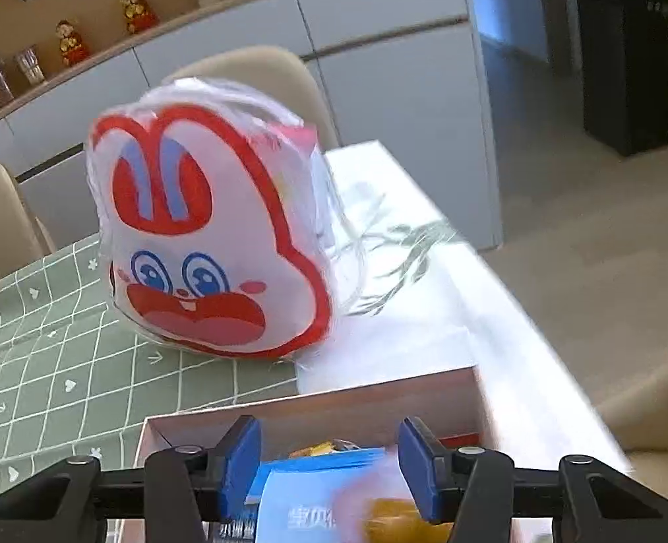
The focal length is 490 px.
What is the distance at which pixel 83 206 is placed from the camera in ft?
4.247

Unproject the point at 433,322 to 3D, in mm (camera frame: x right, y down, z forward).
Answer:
(74, 38, 361)

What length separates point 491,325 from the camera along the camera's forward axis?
337mm

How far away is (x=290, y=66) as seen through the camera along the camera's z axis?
2.765ft

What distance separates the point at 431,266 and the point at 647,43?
6.162 ft

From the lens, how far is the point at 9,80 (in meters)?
1.239

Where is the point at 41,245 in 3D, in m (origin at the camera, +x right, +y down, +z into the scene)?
(-0.662, -0.071, 0.976)

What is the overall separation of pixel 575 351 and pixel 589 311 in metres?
0.160

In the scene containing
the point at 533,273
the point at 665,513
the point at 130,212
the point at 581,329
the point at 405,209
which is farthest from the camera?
the point at 533,273

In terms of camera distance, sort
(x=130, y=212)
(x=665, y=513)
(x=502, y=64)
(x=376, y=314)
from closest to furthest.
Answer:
(x=665, y=513) → (x=130, y=212) → (x=376, y=314) → (x=502, y=64)

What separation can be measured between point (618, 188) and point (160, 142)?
1874 mm

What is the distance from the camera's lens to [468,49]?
47.76 inches

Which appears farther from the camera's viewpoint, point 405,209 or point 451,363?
point 405,209

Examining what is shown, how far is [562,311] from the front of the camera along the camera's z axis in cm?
132.7

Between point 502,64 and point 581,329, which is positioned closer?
point 581,329

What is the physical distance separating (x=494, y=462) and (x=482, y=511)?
19 millimetres

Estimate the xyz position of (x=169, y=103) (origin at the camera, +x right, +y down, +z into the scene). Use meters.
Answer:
(-0.099, -0.103, 0.276)

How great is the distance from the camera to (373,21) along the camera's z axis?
44.91 inches

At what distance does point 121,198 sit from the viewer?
0.322 metres

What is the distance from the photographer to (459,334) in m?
0.343

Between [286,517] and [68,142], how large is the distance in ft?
4.291

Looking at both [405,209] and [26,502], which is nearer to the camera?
[26,502]

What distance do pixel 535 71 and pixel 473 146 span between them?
183.2 centimetres
